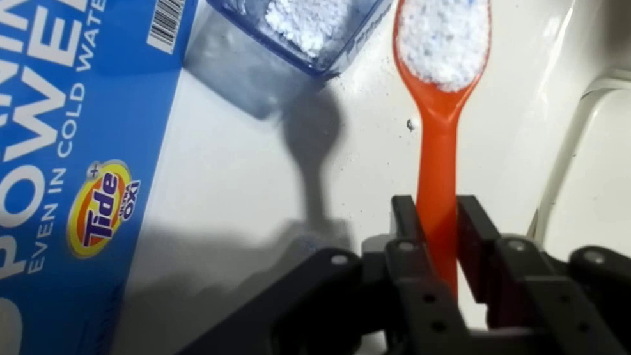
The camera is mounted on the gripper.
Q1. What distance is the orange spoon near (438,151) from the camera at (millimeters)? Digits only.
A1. 156

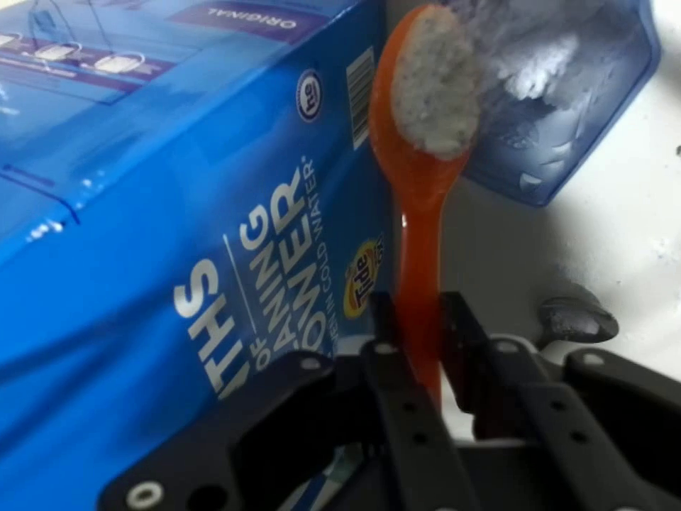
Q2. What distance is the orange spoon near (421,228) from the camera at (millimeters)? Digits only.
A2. 160

